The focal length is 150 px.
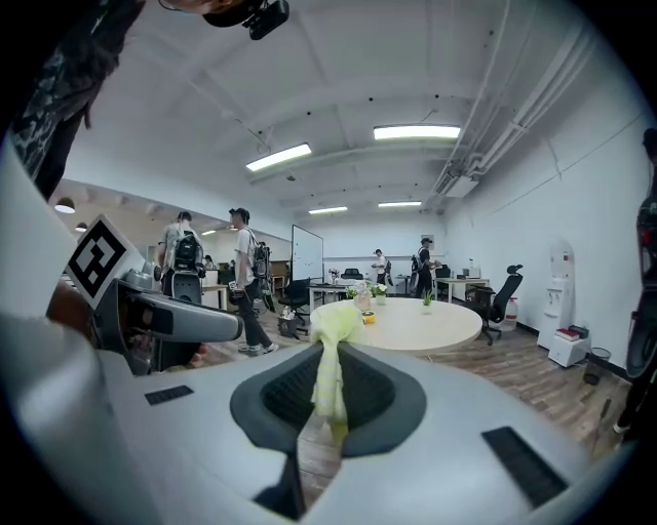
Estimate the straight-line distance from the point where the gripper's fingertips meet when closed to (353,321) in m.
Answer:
0.03

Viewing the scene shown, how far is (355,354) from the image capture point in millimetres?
87

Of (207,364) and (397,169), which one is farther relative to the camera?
(397,169)

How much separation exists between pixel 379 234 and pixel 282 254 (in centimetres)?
353.6

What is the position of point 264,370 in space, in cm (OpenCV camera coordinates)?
(-3.3, 5.1, 6.4)

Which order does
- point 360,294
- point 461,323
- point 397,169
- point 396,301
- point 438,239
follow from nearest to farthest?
1. point 461,323
2. point 360,294
3. point 396,301
4. point 397,169
5. point 438,239

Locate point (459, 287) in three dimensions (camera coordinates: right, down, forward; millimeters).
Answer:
(3496, 588, 3546)

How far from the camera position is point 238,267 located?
62.94 inches

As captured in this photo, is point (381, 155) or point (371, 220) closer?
point (381, 155)

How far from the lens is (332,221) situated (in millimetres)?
5656

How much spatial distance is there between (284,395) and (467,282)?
401.3cm

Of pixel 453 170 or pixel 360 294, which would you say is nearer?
pixel 360 294

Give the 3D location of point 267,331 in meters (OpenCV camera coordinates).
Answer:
(-1.093, 1.111, 2.404)

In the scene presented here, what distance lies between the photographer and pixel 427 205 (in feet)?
14.98

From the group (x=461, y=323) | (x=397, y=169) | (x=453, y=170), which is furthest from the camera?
(x=397, y=169)

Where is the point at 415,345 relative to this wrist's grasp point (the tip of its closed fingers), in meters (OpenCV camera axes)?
(0.291, 0.216, 0.353)

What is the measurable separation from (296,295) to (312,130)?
10.555 ft

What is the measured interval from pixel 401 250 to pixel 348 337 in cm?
558.2

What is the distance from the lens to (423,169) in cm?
322.5

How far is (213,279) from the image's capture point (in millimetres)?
2844

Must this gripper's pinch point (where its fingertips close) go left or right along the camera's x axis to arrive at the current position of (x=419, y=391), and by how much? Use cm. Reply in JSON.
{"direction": "right", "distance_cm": 4.1}

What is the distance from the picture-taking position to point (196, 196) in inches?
101.24

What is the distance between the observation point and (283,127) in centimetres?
234.8

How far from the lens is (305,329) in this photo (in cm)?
241.4

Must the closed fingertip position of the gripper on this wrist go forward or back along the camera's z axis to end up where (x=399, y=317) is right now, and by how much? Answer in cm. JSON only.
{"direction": "forward", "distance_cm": 67.5}

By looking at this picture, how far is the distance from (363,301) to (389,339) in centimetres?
45.5

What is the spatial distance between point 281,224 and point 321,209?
5.509ft
